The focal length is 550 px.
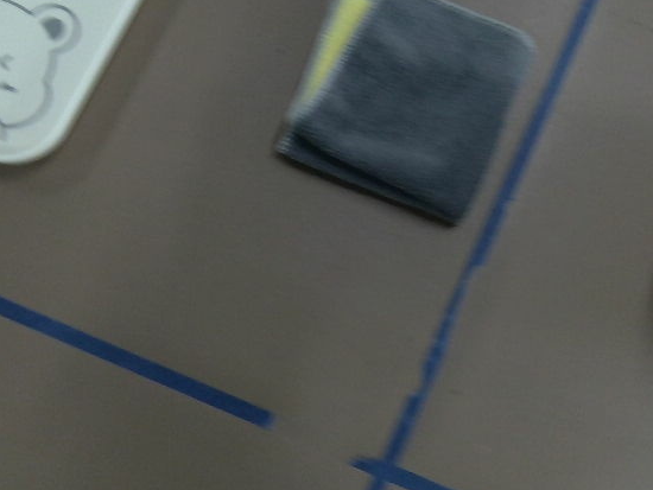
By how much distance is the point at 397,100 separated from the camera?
0.326 metres

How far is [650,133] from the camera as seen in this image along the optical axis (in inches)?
13.49

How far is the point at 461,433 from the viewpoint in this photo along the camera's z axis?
1.016 ft

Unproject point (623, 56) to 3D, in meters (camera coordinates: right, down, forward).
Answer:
(0.192, -0.122, 0.351)

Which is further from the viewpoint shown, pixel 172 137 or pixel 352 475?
pixel 172 137

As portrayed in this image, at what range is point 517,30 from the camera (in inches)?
13.57

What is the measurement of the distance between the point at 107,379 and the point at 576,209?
292 millimetres

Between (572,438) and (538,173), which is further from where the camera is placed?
(538,173)

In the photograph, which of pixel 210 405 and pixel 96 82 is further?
pixel 96 82

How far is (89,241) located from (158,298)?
5.1 cm

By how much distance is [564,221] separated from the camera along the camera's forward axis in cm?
33.1

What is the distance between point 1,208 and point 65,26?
4.57 inches

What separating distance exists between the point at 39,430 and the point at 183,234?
13.2 cm

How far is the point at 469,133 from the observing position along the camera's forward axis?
12.82 inches

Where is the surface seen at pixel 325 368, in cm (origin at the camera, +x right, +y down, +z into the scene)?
(0.0, 7.0, 31.2)

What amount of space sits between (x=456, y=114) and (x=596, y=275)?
0.423ft

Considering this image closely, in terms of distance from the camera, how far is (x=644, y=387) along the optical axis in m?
0.318

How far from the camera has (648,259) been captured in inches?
12.97

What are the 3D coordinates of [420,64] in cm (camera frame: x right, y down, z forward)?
(5.7, -10.9, 33.0)

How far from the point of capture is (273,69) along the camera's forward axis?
33.9cm

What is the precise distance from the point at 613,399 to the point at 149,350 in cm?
26.9
